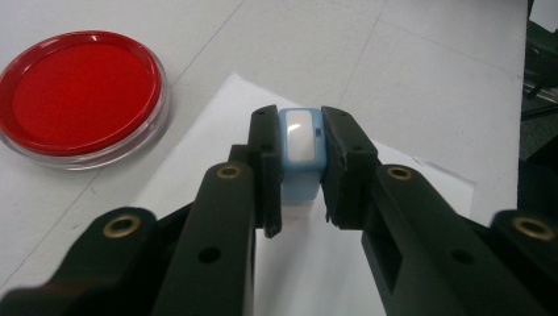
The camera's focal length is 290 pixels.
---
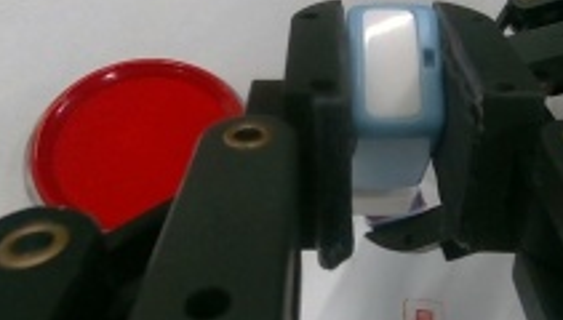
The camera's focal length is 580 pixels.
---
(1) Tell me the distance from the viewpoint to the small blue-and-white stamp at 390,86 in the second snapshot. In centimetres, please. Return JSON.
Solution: {"result_cm": 10.2}
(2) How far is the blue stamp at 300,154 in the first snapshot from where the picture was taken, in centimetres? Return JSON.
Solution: {"result_cm": 9.9}
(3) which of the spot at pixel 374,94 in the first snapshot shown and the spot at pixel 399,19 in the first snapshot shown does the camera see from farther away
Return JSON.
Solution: {"result": "spot at pixel 399,19 in the first snapshot shown"}
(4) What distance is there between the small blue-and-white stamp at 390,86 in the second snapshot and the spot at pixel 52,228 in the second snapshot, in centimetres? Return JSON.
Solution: {"result_cm": 6.0}
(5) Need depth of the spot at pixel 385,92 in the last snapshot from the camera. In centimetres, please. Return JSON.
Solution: {"result_cm": 10.2}
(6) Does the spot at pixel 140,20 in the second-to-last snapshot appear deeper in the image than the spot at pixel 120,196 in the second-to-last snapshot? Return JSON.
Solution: {"result": true}
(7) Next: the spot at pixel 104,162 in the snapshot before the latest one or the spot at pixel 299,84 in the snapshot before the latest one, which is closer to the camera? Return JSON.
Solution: {"result": "spot at pixel 104,162 in the snapshot before the latest one"}
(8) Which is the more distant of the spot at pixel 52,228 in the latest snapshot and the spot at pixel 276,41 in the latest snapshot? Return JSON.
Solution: {"result": "spot at pixel 276,41 in the latest snapshot"}
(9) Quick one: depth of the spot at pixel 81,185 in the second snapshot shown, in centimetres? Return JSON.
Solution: {"result_cm": 20.7}
